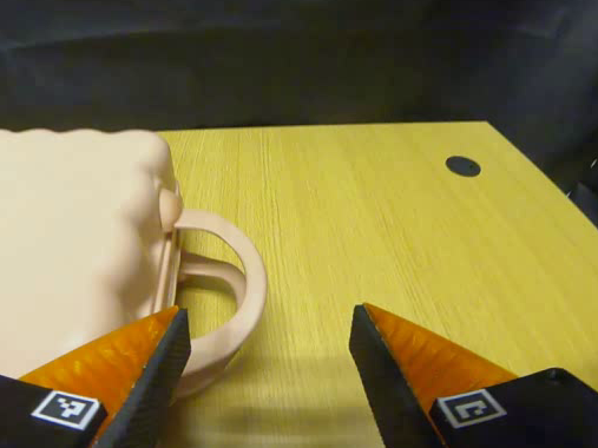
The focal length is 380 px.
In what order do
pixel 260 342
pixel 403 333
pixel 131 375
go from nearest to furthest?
1. pixel 131 375
2. pixel 403 333
3. pixel 260 342

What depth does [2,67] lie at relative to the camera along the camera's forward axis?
38.8 cm

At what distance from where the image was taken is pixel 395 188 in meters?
0.44

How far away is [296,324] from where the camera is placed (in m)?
0.30

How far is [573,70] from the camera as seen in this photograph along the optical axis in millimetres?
508

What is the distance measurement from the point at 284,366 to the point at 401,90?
1.525 feet

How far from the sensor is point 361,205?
41.9cm

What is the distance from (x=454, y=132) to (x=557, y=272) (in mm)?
312

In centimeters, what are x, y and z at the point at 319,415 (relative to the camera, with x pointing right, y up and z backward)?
(1.6, -16.1, -24.1)

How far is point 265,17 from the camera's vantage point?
0.41m

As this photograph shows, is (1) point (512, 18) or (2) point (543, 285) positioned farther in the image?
(1) point (512, 18)

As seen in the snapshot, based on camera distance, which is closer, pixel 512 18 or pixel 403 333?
pixel 403 333

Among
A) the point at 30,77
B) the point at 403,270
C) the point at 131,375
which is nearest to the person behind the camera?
the point at 131,375

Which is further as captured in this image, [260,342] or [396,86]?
[396,86]

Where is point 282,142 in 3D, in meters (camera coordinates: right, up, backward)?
(-0.023, 0.130, -0.512)

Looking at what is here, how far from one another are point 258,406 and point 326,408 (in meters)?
0.05

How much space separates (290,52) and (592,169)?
25.92 inches

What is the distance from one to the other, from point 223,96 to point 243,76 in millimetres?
45

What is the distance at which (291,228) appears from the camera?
1.279ft

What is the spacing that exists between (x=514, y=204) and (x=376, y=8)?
0.34 metres

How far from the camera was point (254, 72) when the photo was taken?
0.47 metres

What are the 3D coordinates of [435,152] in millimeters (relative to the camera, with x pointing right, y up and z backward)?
(197, 109, -501)

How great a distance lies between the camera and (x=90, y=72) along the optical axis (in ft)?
1.40
